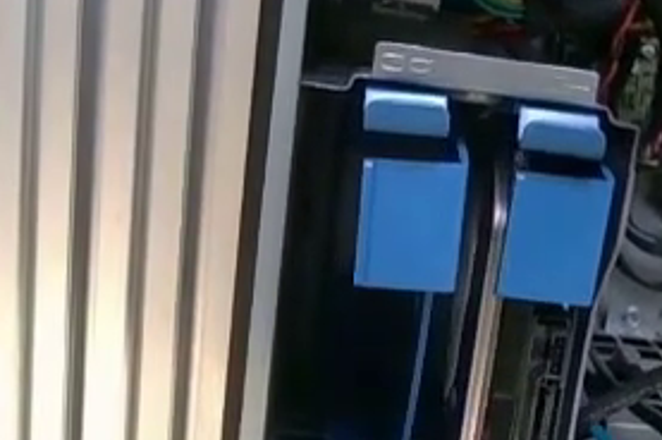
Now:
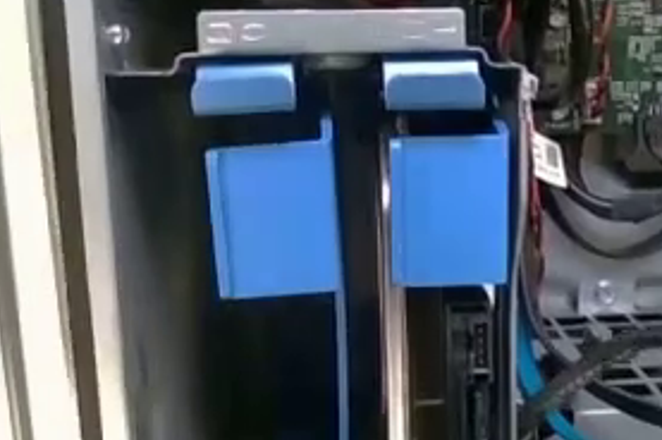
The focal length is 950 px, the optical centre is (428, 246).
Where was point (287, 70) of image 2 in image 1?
[443, 102]
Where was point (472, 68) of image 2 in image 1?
[594, 122]
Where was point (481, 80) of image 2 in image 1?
[602, 134]
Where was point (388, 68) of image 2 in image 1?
[525, 112]
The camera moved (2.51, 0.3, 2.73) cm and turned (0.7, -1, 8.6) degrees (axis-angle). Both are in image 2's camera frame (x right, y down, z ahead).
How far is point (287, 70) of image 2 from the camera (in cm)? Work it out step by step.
In image 1: (443, 102)
Lens distortion: small
With the camera's turn undone = (443, 102) rotated by (-0.7, 1, -8.6) degrees = (439, 112)
Shift in x = 439 − 287 = 152 px
Pixels from centre = 439 − 428 = 11 px
Depth = (focal length × move right − pixels from centre × move ahead) ÷ shift = (950 × 2.51 − 11 × 2.73) ÷ 152 = (2384.5 − 30.03) ÷ 152 = 2354.47 ÷ 152 = 15.5 cm
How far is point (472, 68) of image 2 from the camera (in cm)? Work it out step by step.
In image 1: (594, 122)
Lens distortion: small
With the camera's turn undone = (594, 122) rotated by (-0.7, 1, -8.6) degrees = (591, 109)
Shift in x = 591 − 472 = 119 px
Pixels from centre = 591 − 428 = 163 px
Depth = (focal length × move right − pixels from centre × move ahead) ÷ shift = (950 × 2.51 − 163 × 2.73) ÷ 119 = (2384.5 − 444.99) ÷ 119 = 1939.51 ÷ 119 = 16.3 cm
